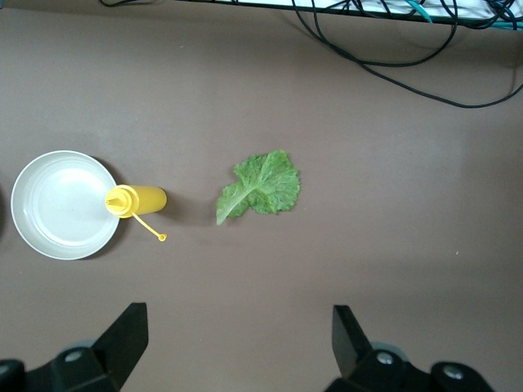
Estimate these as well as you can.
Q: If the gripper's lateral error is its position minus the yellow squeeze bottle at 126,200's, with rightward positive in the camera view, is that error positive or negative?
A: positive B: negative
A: A
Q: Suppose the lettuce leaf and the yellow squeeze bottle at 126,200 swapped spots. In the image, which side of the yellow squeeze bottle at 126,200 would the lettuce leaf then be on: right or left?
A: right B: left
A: B
